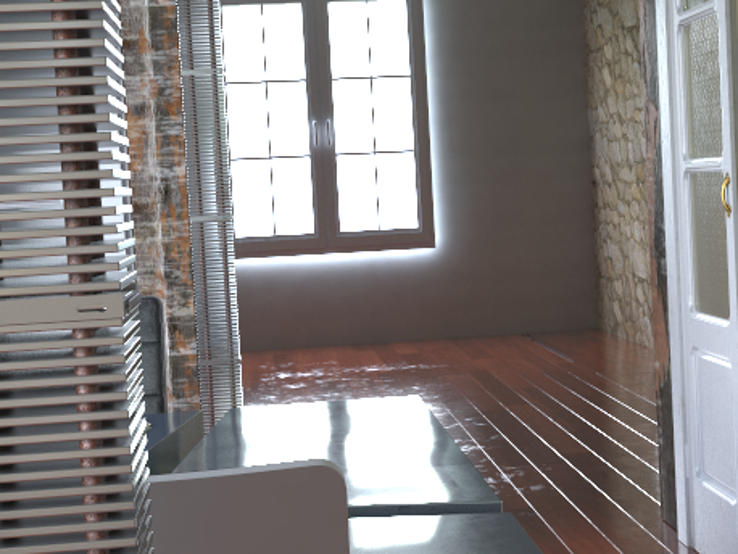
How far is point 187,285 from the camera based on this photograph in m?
3.96

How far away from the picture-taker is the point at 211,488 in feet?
3.94

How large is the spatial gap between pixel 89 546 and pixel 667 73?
366 cm

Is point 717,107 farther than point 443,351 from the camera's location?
No

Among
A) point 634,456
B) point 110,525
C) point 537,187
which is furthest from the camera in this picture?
point 537,187

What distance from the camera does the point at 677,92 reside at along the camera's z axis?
165 inches

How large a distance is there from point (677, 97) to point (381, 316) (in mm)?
6526

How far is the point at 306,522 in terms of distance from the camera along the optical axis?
4.02 ft

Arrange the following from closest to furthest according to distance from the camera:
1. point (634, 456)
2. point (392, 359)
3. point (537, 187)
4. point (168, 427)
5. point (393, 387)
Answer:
1. point (168, 427)
2. point (634, 456)
3. point (393, 387)
4. point (392, 359)
5. point (537, 187)

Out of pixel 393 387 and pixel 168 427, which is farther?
pixel 393 387

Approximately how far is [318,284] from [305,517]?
935 cm

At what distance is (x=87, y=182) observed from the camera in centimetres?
89

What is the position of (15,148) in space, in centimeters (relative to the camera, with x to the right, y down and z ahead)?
(-21, -8, 87)

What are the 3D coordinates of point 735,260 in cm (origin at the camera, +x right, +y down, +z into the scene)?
(98, -5, 376)

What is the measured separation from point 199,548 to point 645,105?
3636 mm

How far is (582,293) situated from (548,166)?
3.27 ft

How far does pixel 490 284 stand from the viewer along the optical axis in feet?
35.0

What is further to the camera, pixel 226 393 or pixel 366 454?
pixel 226 393

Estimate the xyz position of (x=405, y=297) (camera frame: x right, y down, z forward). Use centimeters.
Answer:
(27, 15, 1062)

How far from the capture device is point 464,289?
10.7 m

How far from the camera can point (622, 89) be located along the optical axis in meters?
9.61

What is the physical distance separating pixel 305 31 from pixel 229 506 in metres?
9.35

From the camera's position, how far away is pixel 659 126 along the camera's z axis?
446cm
